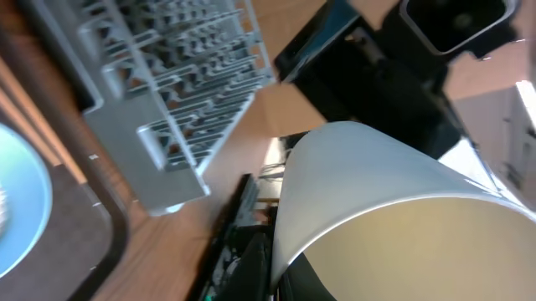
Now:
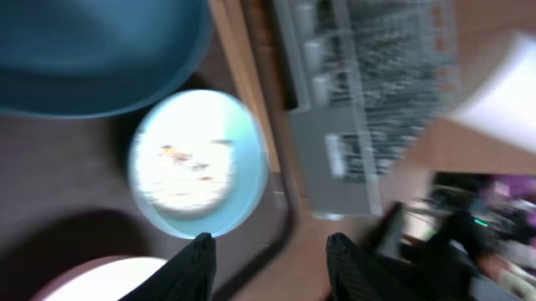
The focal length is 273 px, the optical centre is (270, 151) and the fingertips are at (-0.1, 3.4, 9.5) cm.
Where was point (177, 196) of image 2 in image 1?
out of view
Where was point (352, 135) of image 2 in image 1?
[163, 124]
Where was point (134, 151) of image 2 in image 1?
out of view
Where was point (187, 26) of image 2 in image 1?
out of view
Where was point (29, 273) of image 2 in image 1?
out of view
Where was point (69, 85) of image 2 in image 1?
out of view
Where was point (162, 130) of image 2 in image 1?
out of view
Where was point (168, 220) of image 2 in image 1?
out of view
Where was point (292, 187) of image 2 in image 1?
[114, 193]
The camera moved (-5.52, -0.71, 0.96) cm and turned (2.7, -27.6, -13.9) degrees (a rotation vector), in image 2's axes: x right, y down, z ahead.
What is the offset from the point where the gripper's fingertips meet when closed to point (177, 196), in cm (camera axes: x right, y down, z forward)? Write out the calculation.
Same point in image 1: out of view, so can't triangulate
Depth by eye ≈ 23.6 cm
Right of the camera = (x - centre x) × depth / focal length = (177 - 270) × 23.6 / 273 = -8.0 cm
Down from the camera = (y - centre y) × depth / focal length = (196 - 151) × 23.6 / 273 = 3.9 cm
From the fingertips = (right, down, depth) - fingertips = (-8.0, 3.9, 23.6) - (-0.1, 3.4, 9.5) = (-7.9, 0.5, 14.1) cm
Between the fingers? no
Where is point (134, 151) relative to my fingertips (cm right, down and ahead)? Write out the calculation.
Same point in image 1: out of view, so can't triangulate
Depth by eye ≈ 19.7 cm
Right of the camera = (x - centre x) × depth / focal length = (134 - 270) × 19.7 / 273 = -9.8 cm
Down from the camera = (y - centre y) × depth / focal length = (151 - 151) × 19.7 / 273 = 0.0 cm
From the fingertips = (right, down, depth) - fingertips = (-9.8, 0.0, 19.7) - (-0.1, 3.4, 9.5) = (-9.7, -3.4, 10.2) cm
Between the fingers? no
